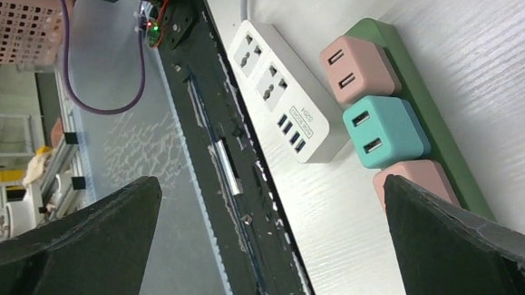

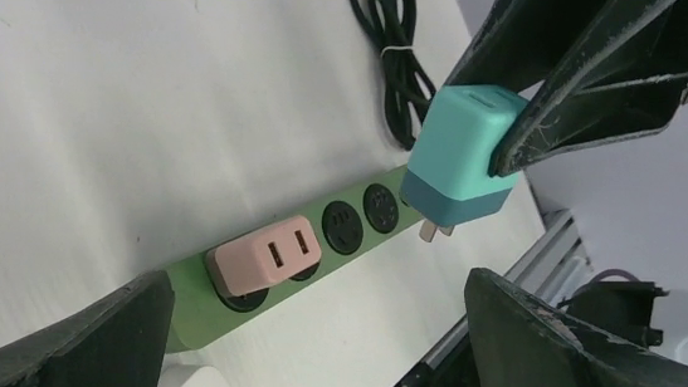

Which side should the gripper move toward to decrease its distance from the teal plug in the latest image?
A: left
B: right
B
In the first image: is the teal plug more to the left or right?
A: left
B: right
B
